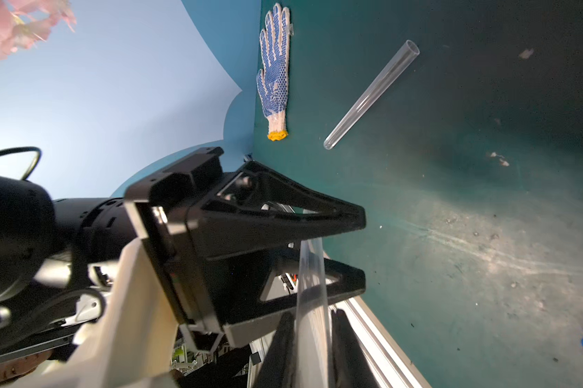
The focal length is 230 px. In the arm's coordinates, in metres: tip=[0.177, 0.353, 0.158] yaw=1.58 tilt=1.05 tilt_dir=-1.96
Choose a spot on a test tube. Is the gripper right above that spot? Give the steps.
Test tube: at (408, 52)
Spot straight below the gripper: (482, 255)
Offset right in the image ≈ -0.068 m
Offset up in the image ≈ 0.154 m
Image right, in the arm's axes = (cos(yaw), sin(yaw)) = (cos(1.58), sin(1.58)) = (-0.009, 1.000)
Image up, in the arm's axes = (-sin(yaw), cos(yaw)) = (-1.000, -0.009)
Move = offset right × image right + offset up × image up = -0.068 × (-0.009, 1.000) + 0.154 × (-1.000, -0.009) = (-0.153, -0.069) m
Target = tip + move = (0.177, 0.353) + (-0.153, -0.069) = (0.024, 0.284) m
Length of the move = √((-0.153)² + (-0.069)²) = 0.168 m
Lined up (within 0.02 m)? 0.168 ≥ 0.02, so no
